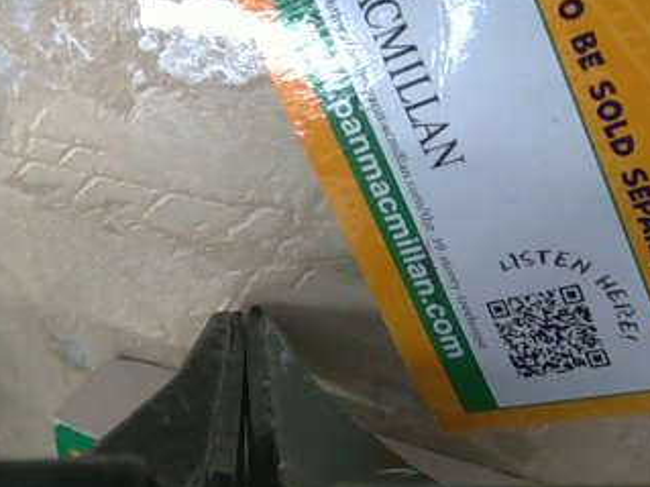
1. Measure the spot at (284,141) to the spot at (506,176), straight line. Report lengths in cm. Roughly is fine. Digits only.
5
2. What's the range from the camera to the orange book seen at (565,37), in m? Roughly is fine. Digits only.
0.08
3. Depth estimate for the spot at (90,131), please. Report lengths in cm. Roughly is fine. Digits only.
15
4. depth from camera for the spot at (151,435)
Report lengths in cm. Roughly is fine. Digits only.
9
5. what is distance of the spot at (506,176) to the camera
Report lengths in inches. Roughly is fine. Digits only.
4
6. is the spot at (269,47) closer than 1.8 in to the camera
No.
